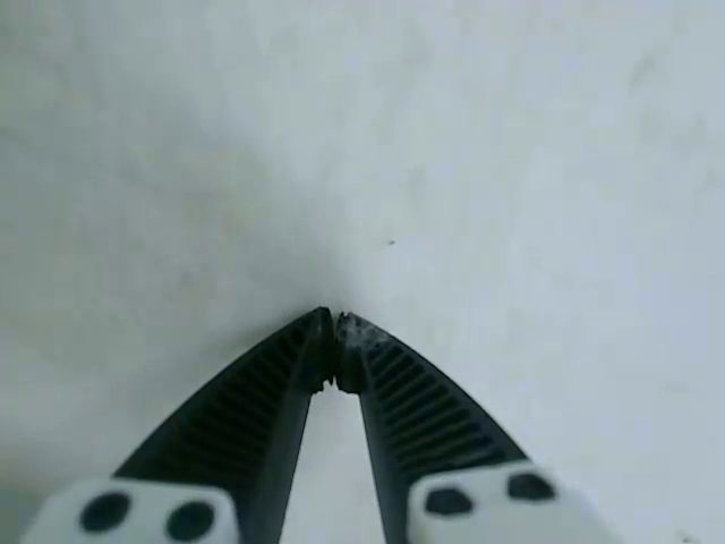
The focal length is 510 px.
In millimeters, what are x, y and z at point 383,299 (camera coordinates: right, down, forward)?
(3, 8, 144)

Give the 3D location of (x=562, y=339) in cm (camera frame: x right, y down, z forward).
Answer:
(6.1, 2.2, 16.5)

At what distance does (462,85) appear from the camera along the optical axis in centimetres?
13.5

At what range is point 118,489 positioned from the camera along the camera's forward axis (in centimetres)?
7.5

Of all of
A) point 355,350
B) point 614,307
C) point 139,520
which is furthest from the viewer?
point 614,307

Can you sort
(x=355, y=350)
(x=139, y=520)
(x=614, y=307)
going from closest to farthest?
(x=139, y=520)
(x=355, y=350)
(x=614, y=307)

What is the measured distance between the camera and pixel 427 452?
0.089 metres

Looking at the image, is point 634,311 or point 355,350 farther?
point 634,311

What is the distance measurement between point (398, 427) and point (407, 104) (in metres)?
0.082

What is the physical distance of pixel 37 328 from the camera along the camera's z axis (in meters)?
0.127

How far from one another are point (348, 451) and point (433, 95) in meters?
0.109

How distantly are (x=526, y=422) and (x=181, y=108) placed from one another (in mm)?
140

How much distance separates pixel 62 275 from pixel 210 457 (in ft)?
0.224

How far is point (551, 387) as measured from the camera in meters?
0.169

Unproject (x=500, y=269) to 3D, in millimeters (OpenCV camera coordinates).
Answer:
(38, -1, 152)

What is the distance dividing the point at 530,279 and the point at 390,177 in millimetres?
55

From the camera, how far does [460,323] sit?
154 millimetres

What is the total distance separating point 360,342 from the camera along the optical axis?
0.118 meters

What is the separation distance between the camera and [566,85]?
142 millimetres

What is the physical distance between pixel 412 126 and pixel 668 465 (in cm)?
16.0

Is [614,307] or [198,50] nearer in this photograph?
[198,50]

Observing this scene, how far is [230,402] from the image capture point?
0.328 ft
